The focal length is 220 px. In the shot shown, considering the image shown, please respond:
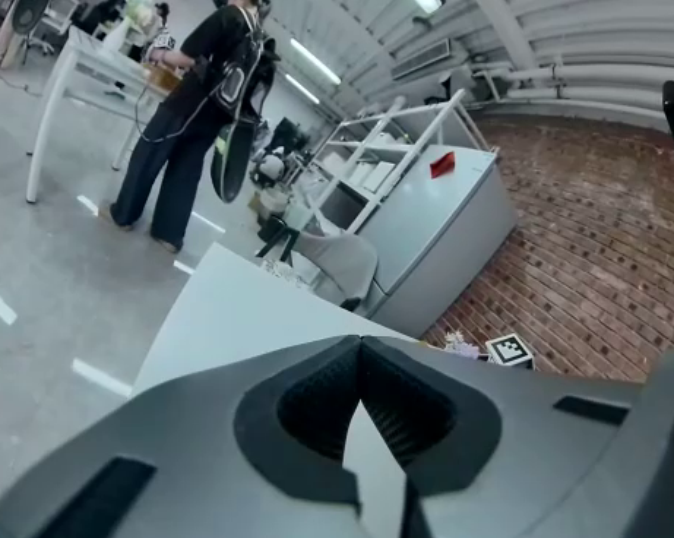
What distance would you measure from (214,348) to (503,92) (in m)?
2.492

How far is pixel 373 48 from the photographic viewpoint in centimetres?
216.5

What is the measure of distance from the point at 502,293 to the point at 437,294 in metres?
0.401

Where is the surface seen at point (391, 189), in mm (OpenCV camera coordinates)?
(347, -509, 1322)

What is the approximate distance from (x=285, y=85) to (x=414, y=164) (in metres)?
4.433

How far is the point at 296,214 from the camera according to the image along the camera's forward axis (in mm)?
2353

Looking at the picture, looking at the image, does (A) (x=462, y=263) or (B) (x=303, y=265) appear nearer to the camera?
(A) (x=462, y=263)

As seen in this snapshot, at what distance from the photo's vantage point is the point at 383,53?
7.061 ft

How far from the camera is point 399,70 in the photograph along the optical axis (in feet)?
6.702

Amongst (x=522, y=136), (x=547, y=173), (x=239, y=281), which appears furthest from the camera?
(x=522, y=136)

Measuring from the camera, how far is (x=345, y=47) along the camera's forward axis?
250.1 cm

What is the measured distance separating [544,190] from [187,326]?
1.805 m

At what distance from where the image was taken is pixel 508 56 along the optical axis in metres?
1.081

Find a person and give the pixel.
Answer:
(201, 107)

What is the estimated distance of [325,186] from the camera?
2334 mm

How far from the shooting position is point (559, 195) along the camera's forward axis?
941 mm

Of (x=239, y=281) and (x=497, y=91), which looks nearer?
(x=239, y=281)

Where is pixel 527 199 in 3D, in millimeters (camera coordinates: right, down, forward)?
(1278, -420, 1125)
